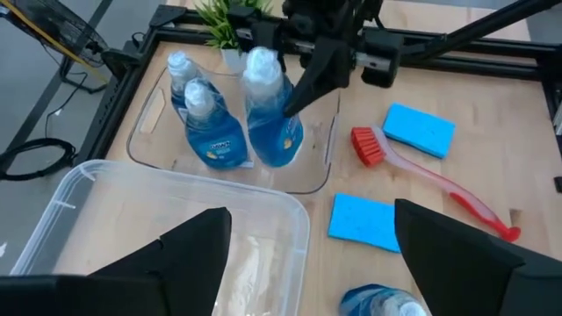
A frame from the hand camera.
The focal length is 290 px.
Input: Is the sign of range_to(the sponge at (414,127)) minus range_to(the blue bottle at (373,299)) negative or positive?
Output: positive
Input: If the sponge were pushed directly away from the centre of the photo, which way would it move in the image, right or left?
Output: right
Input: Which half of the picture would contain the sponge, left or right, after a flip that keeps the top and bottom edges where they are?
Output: left
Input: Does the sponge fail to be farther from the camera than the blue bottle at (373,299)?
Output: no
